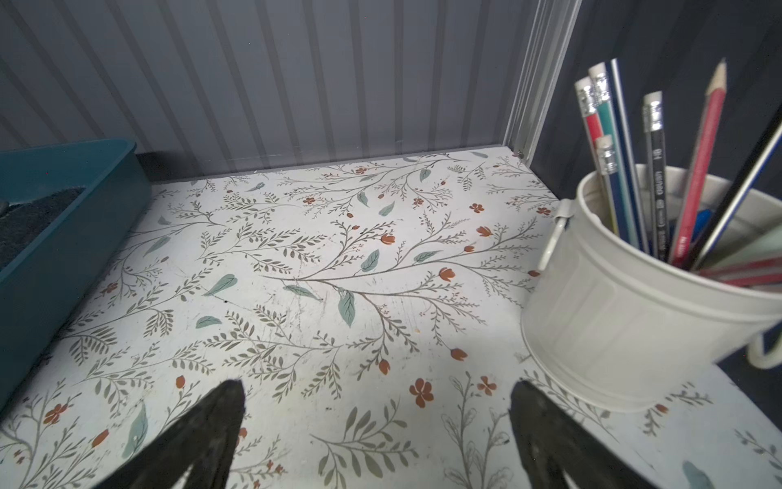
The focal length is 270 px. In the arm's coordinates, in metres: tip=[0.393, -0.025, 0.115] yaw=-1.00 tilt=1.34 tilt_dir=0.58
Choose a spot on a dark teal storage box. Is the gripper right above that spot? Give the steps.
Dark teal storage box: pixel (55, 276)
Going straight down, the gripper lands at: (387, 476)
Gap right in the image: about -0.277 m
Gap up in the image: about 0.118 m
Image right, in the arm's axes = (cos(yaw), sin(yaw)) = (cos(-1.00), sin(-1.00)) = (0.540, -0.841)
Image up, in the arm's axes = (-sin(yaw), cos(yaw)) = (0.841, 0.540)
Move = gap right * image right + gap up * image up = -0.277 * (0.540, -0.841) + 0.118 * (0.841, 0.540) = (-0.050, 0.297) m
New position = tip + move = (0.393, -0.025) + (-0.050, 0.297) = (0.343, 0.272) m
Length of the move = sqrt((-0.050)^2 + 0.297^2) = 0.301 m
Lined up (within 0.02 m)? 0.301 >= 0.02, so no
